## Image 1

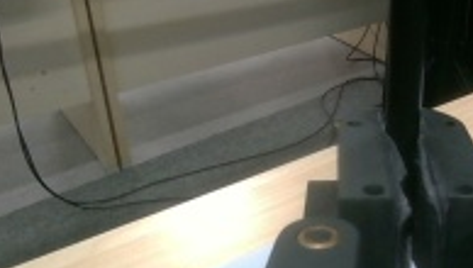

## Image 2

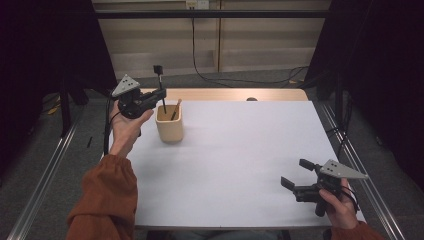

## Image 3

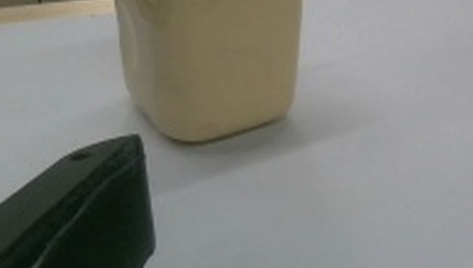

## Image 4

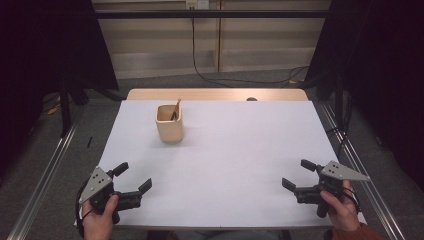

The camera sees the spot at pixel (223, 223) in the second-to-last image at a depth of 0.25 metres.
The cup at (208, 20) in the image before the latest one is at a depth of 0.26 metres.
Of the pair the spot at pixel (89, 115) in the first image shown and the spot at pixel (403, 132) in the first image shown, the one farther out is the spot at pixel (89, 115) in the first image shown.
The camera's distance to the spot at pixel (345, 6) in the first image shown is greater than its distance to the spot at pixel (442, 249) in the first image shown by 1.71 metres.
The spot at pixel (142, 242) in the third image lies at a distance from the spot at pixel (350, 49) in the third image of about 0.35 metres.
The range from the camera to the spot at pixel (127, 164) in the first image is 1.63 metres.
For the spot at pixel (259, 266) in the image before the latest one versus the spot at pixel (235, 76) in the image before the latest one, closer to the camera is the spot at pixel (259, 266) in the image before the latest one.
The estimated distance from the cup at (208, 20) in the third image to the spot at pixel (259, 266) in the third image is 0.12 metres.
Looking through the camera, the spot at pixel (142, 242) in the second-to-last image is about 0.09 metres away.
